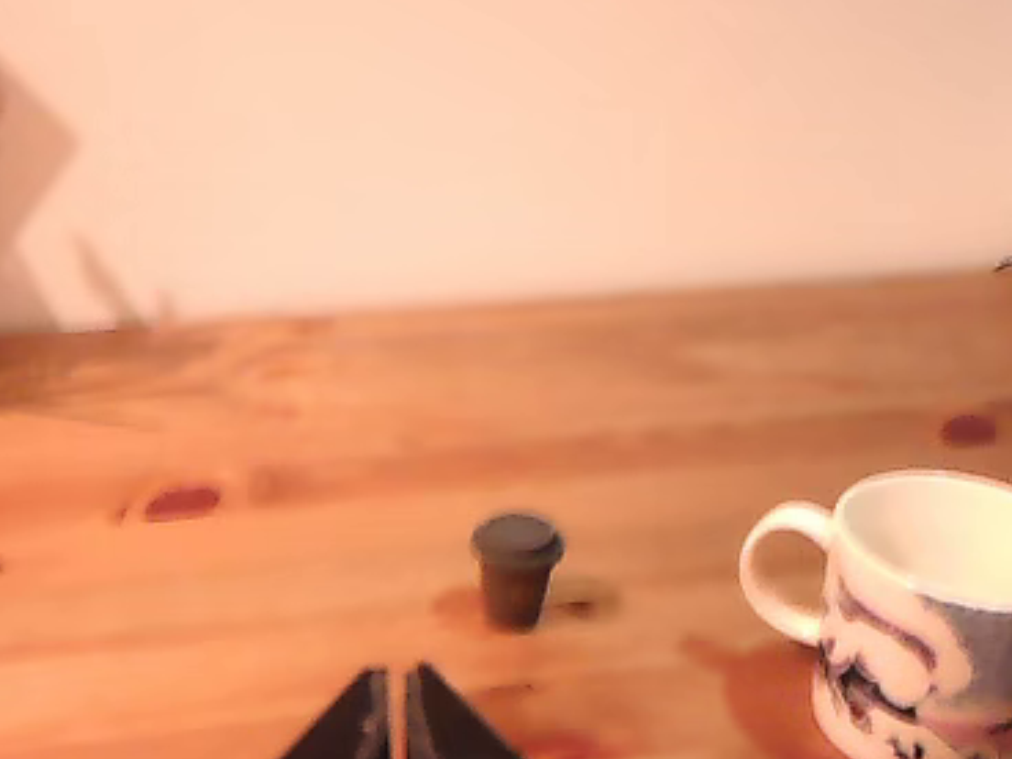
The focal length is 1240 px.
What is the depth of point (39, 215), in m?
0.722
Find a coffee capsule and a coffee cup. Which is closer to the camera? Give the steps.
Coffee capsule: at (515, 570), depth ≈ 47.6 cm
Coffee cup: at (930, 622), depth ≈ 39.2 cm
Comparison: 39.2 < 47.6
Closer: coffee cup
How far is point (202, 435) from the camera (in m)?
0.636
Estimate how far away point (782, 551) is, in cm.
54.9
